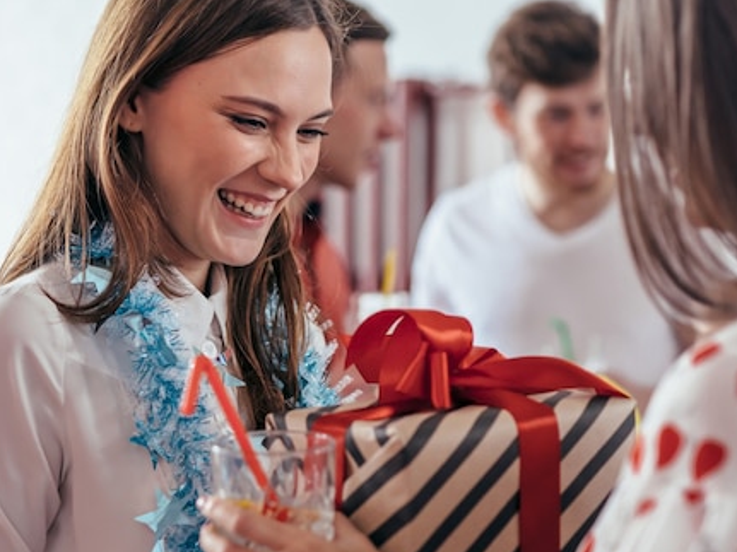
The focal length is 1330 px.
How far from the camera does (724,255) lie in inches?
34.0

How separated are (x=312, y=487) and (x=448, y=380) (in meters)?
0.16

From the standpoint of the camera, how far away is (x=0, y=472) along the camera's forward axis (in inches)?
44.6

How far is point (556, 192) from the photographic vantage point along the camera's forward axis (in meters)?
2.83

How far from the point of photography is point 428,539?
3.17 feet

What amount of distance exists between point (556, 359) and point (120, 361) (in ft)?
1.33

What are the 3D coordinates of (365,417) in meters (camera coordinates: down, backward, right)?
(0.11, -1.01, 0.00)

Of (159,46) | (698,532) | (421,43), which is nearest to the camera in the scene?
(698,532)

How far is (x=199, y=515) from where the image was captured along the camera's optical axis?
1.18 m

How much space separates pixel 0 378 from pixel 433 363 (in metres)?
0.38

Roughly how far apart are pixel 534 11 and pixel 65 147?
5.70 feet

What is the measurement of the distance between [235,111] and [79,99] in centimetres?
18

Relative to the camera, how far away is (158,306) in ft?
4.10

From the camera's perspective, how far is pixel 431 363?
104 cm

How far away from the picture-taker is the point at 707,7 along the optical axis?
0.78 meters

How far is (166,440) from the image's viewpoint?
3.90 feet

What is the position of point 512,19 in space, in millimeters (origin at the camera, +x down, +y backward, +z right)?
(-551, -2871, 309)

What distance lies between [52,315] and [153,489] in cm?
18

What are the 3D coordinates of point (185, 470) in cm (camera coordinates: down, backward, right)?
(17, -119, -16)

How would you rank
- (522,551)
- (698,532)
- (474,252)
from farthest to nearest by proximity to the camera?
(474,252) > (522,551) > (698,532)

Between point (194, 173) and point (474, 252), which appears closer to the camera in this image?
point (194, 173)

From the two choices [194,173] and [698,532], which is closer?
[698,532]

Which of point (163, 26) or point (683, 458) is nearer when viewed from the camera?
point (683, 458)
